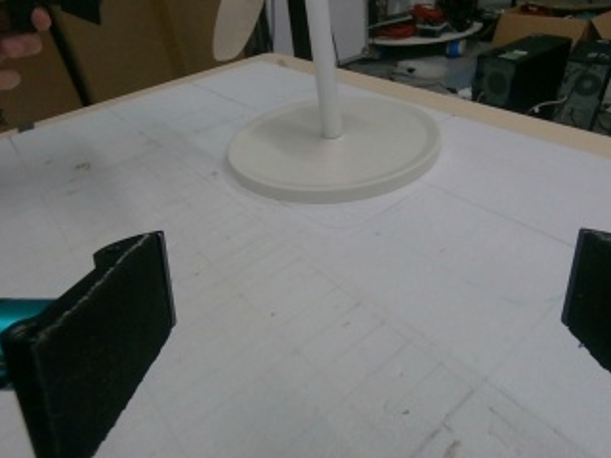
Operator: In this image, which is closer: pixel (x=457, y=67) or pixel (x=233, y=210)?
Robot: Closer: pixel (x=233, y=210)
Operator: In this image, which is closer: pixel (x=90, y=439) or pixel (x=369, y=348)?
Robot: Closer: pixel (x=90, y=439)
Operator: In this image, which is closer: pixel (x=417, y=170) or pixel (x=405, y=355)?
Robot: Closer: pixel (x=405, y=355)
